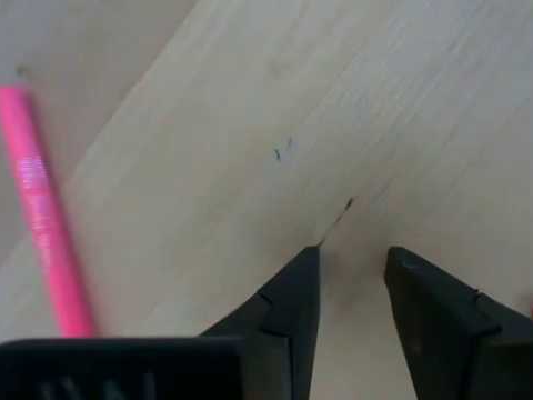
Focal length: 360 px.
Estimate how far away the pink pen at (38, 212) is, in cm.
9.2
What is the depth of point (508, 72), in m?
0.088
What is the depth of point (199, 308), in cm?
9.5
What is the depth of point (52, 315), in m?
0.098
